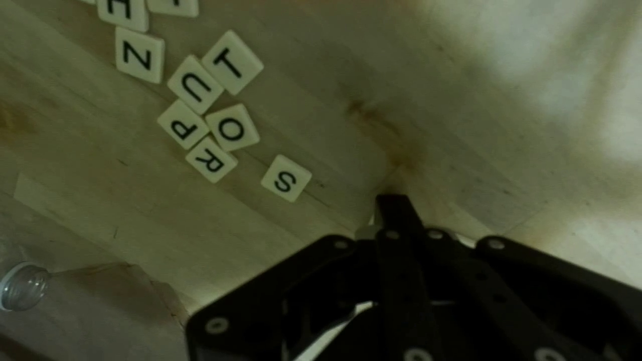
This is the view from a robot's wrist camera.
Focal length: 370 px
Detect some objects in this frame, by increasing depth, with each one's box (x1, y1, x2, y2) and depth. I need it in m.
- white letter tile: [202, 31, 264, 95]; 0.145 m
- white letter tile: [115, 27, 165, 84]; 0.149 m
- white letter tile: [168, 55, 224, 115]; 0.152 m
- white letter tile: [206, 104, 260, 151]; 0.161 m
- white letter tile: [157, 100, 209, 149]; 0.164 m
- white letter tile: [261, 155, 312, 202]; 0.172 m
- white letter tile: [186, 136, 238, 183]; 0.173 m
- clear glass jar: [0, 238, 50, 311]; 0.215 m

